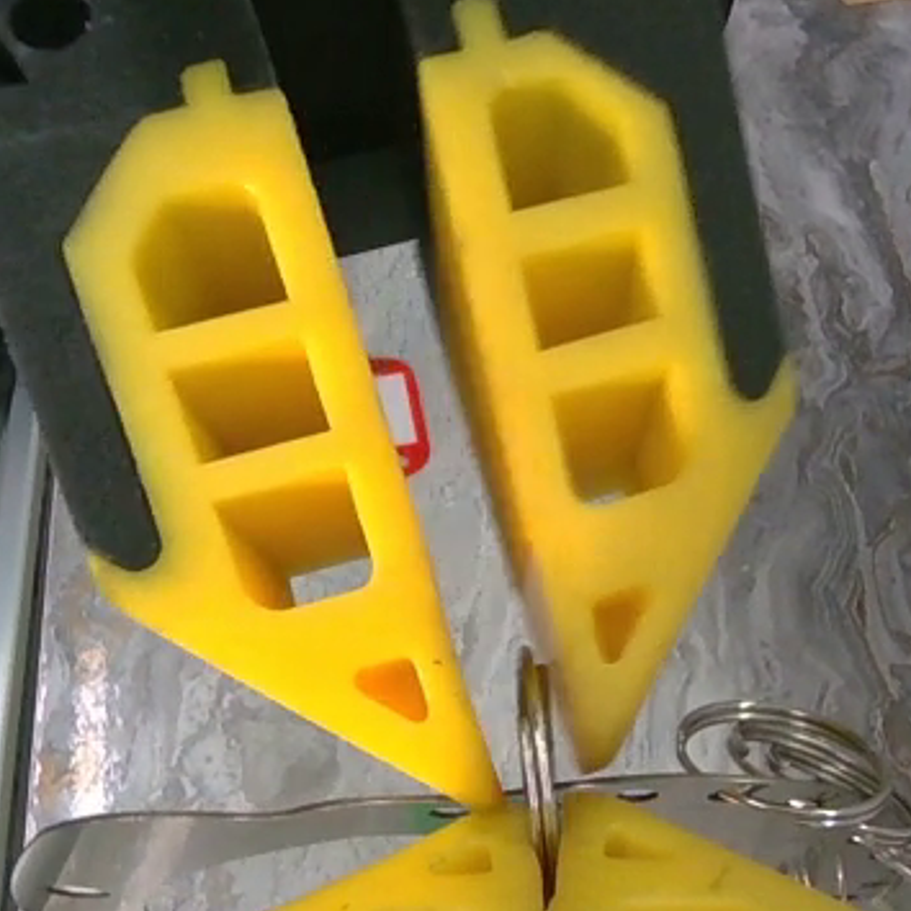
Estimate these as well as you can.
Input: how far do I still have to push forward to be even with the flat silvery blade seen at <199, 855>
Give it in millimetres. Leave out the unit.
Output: 136
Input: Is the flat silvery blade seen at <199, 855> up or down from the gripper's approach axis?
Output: down
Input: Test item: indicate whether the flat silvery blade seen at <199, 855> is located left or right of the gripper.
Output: left
